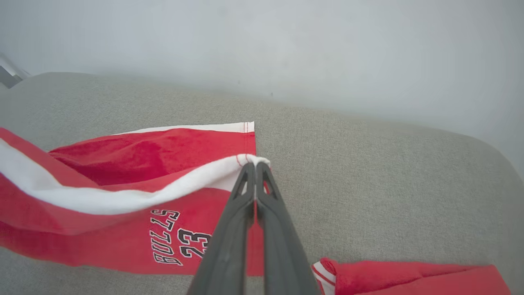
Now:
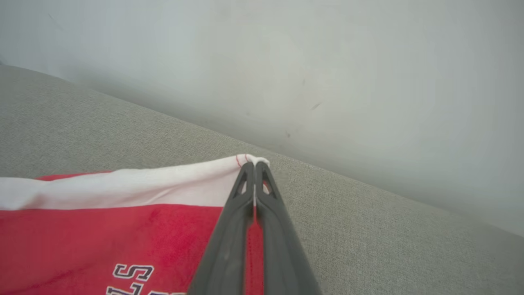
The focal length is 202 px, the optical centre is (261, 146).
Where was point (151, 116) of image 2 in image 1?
[168, 86]
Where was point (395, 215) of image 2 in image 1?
[336, 117]
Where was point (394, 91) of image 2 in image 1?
[328, 40]
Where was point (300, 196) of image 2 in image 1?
[272, 113]
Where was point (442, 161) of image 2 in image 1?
[378, 86]
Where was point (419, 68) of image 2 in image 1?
[337, 19]
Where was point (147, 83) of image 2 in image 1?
[155, 73]
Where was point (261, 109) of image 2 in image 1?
[244, 75]
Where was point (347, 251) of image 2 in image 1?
[303, 134]
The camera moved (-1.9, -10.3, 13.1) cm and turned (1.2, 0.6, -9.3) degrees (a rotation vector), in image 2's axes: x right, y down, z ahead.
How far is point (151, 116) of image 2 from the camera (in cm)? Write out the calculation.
Match in image 1: (168, 86)
Lens distortion: small
Without the rotation = (168, 86) rotated by (-1.2, -0.6, 9.3) degrees = (177, 76)
Disparity in y = 76 − 116 = -40 px
Pixels from centre = 76 − 146 = -70 px
Depth = (focal length × move down − pixels from centre × move ahead) / disparity = (202 × (-10.3) − (-70) × 13.1) / (-40) = (-2080.6 − (-917)) / (-40) = -1163.6 / (-40) = 29.1 cm
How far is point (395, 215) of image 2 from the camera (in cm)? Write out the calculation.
Match in image 1: (336, 117)
Lens distortion: small
Without the rotation = (336, 117) rotated by (-1.2, -0.6, 9.3) degrees = (337, 134)
Disparity in y = 134 − 215 = -81 px
Pixels from centre = 134 − 146 = -12 px
Depth = (focal length × move down − pixels from centre × move ahead) / disparity = (202 × (-10.3) − (-12) × 13.1) / (-81) = (-2080.6 − (-157.2)) / (-81) = -1923.4 / (-81) = 23.7 cm
